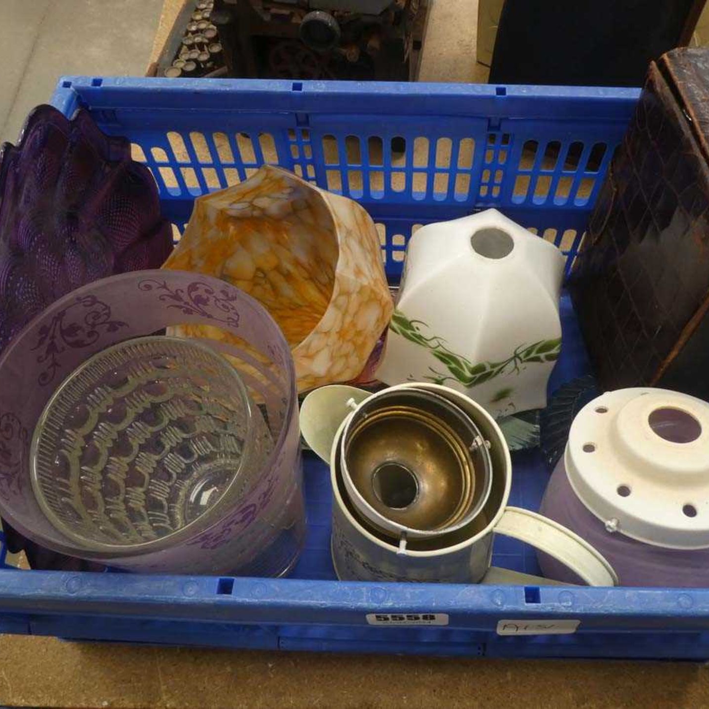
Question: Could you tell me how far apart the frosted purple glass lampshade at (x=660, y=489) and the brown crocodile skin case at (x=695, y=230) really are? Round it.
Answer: 7 inches

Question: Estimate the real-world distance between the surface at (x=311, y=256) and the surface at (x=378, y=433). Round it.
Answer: 10 inches

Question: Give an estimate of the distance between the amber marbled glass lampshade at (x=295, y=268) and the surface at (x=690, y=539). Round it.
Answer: 17 inches

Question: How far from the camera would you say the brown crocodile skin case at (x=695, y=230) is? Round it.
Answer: 25 inches

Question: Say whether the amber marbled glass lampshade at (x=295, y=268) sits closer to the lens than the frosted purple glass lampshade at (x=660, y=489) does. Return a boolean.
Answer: False

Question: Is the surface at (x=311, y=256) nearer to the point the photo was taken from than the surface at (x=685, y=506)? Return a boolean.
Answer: False

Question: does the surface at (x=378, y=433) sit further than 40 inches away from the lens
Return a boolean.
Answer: False

